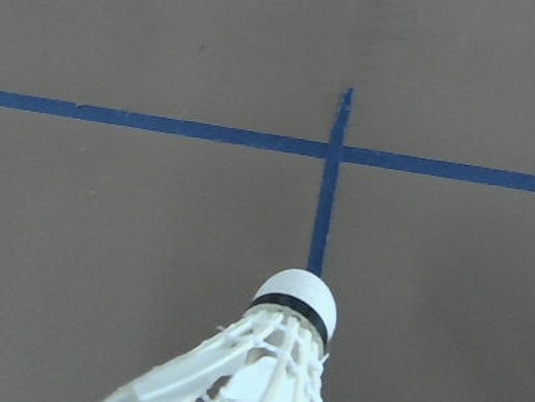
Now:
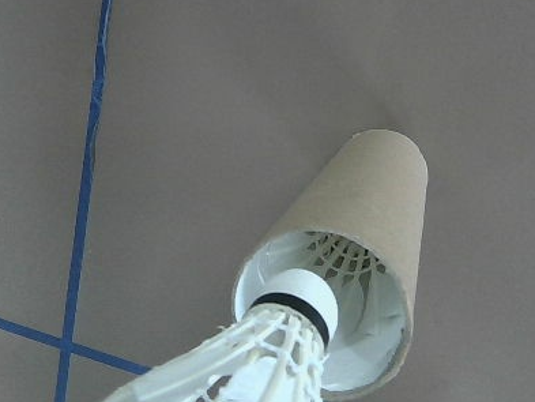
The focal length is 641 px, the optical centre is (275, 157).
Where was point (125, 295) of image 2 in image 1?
out of view
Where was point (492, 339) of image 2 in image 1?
out of view
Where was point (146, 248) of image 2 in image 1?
out of view
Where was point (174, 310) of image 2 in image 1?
out of view
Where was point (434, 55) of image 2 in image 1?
out of view
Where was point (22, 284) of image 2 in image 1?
out of view
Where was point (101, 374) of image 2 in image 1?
out of view
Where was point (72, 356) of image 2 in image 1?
out of view
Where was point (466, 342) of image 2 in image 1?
out of view
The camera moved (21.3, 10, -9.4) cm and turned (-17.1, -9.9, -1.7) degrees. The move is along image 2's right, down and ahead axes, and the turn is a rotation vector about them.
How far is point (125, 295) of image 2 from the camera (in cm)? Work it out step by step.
In image 1: out of view, so can't triangulate
Estimated depth ≈ 52.3 cm
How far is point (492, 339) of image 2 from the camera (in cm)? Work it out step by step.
In image 1: out of view, so can't triangulate
Estimated depth ≈ 45.1 cm
